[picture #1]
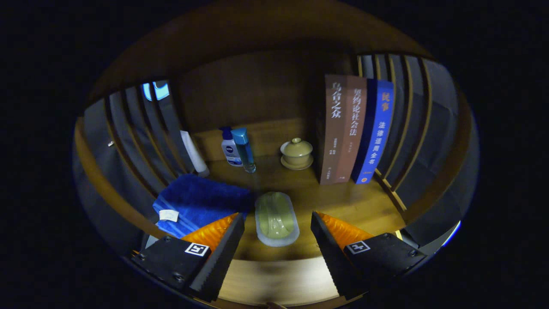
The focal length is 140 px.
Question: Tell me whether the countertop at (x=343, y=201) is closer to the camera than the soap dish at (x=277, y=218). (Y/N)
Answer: N

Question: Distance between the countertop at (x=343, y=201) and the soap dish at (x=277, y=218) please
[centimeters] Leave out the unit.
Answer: 15

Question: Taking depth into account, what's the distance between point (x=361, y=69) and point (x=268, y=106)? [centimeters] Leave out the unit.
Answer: 29

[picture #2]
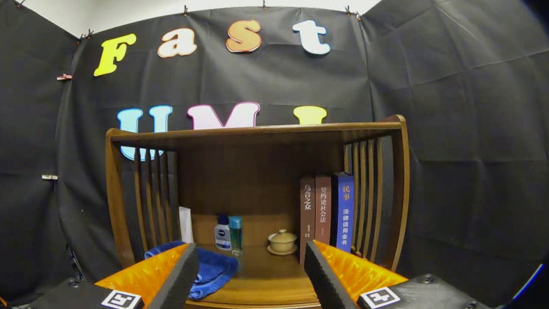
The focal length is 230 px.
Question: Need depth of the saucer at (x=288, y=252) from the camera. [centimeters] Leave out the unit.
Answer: 59

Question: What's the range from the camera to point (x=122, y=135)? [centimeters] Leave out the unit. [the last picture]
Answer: 36

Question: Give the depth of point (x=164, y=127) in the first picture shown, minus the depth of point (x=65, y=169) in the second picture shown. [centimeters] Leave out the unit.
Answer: -64

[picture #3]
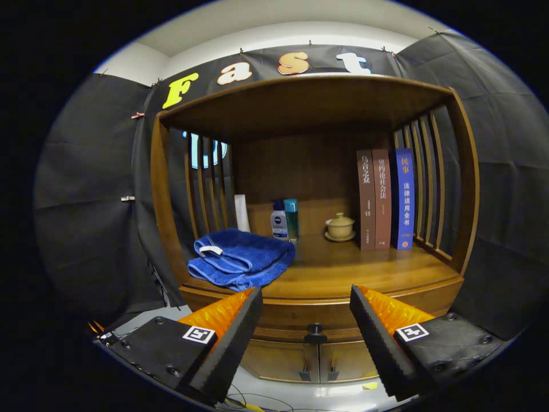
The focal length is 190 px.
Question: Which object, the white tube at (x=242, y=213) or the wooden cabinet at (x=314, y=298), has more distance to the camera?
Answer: white tube

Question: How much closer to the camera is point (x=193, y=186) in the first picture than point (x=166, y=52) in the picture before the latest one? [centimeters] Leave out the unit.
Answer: 82

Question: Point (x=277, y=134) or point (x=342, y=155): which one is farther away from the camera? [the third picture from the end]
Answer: point (x=277, y=134)

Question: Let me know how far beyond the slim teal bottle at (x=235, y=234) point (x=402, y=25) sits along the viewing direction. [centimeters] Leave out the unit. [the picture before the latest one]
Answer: 30

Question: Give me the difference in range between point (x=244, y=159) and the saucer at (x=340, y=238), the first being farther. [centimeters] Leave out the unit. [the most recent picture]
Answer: 15

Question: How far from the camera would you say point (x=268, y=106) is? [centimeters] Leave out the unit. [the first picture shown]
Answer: 35

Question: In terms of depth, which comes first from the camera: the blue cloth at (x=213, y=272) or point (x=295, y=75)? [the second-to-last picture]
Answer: blue cloth at (x=213, y=272)

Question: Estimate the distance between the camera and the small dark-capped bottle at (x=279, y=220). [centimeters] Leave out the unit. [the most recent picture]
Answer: 56

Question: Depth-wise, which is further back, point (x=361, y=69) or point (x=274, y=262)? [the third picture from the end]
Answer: point (x=361, y=69)

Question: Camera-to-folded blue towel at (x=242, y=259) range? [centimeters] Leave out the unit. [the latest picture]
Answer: 32

